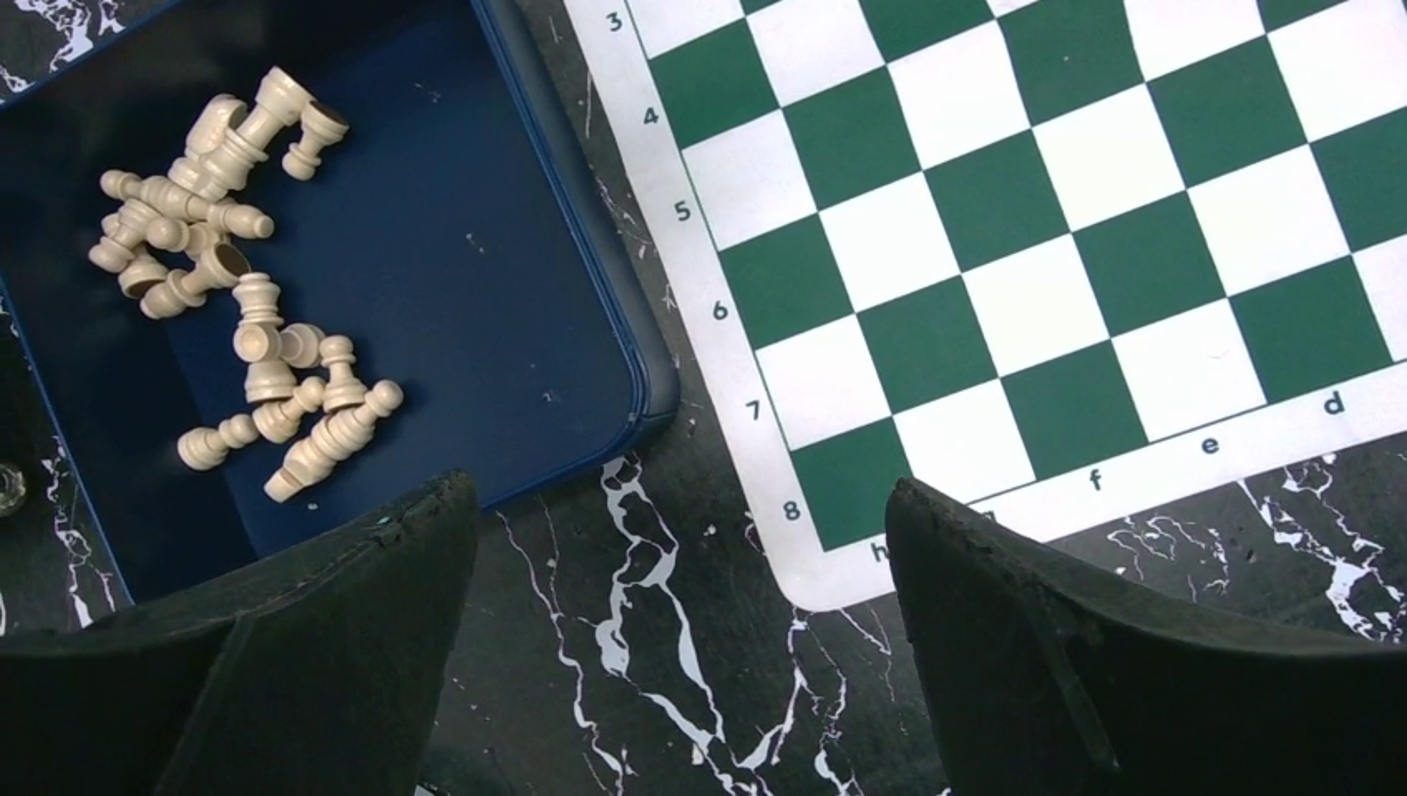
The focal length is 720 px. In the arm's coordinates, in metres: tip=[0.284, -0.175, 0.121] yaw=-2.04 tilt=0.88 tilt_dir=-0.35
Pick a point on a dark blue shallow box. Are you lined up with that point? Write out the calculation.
Dark blue shallow box: at (442, 252)
Going straight down, the gripper lands at: (726, 453)
Error right in the image ≈ -0.106 m
Error up in the image ≈ 0.073 m
Image right, in the arm's axes = (cos(yaw), sin(yaw)) = (cos(-2.04), sin(-2.04)) = (-0.452, -0.892)
Image up, in the arm's axes = (-sin(yaw), cos(yaw)) = (0.892, -0.452)
Move = error right × image right + error up × image up = -0.106 × (-0.452, -0.892) + 0.073 × (0.892, -0.452) = (0.113, 0.062) m
New position = tip + move = (0.284, -0.175) + (0.113, 0.062) = (0.397, -0.113) m
Distance to move = √(0.113² + 0.062²) = 0.129 m
Lined up (within 0.02 m)? 0.129 ≥ 0.02, so no
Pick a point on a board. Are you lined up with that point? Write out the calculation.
Board: at (1027, 216)
Going straight down, the gripper lands at: (726, 453)
Error right in the image ≈ 0.100 m
Error up in the image ≈ 0.079 m
Image right, in the arm's axes = (cos(yaw), sin(yaw)) = (cos(-2.04), sin(-2.04)) = (-0.452, -0.892)
Image up, in the arm's axes = (-sin(yaw), cos(yaw)) = (0.892, -0.452)
Move = error right × image right + error up × image up = 0.100 × (-0.452, -0.892) + 0.079 × (0.892, -0.452) = (0.025, -0.125) m
New position = tip + move = (0.284, -0.175) + (0.025, -0.125) = (0.309, -0.300) m
Distance to move = √(0.025² + (-0.125)²) = 0.127 m
Lined up (within 0.02 m)? 0.127 ≥ 0.02, so no
